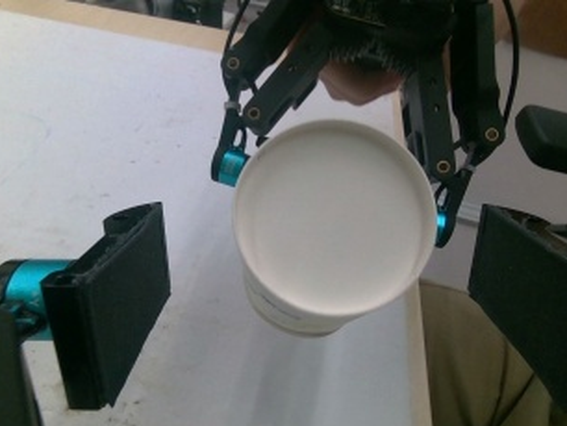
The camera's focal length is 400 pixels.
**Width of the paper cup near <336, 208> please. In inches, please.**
About 2.4 inches, judging by the image.

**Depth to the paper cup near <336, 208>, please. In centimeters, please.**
Around 12.1 centimeters.

